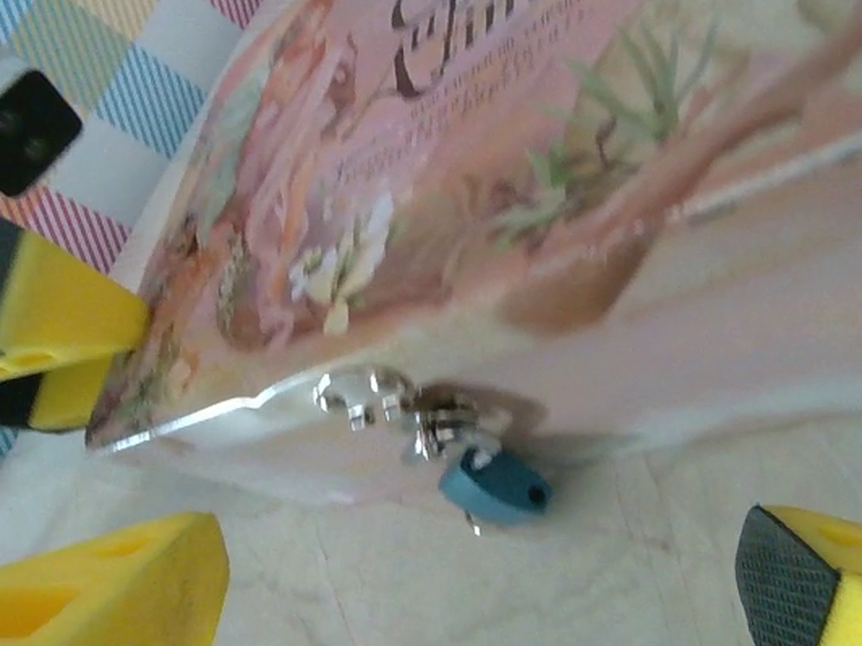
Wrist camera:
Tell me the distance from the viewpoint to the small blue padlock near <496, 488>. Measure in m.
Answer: Looks like 0.16 m.
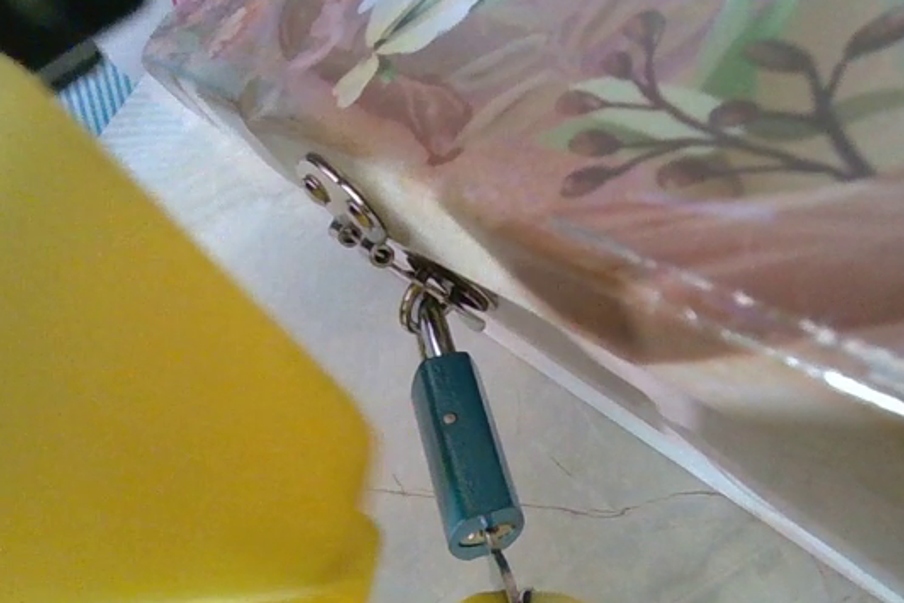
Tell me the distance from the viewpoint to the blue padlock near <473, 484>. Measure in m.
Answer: Looks like 0.09 m.
